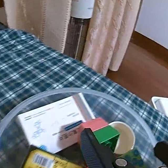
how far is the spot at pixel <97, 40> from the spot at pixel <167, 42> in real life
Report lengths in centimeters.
Around 163.4 centimeters.

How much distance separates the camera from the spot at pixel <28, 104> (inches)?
8.2 inches or so.

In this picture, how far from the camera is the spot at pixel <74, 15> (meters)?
Its depth is about 0.528 meters.

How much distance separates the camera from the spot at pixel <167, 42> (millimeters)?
Around 2154 millimeters.

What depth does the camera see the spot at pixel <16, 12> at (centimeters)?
The depth is 45.1 centimeters.

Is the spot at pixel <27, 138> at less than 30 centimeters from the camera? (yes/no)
Yes

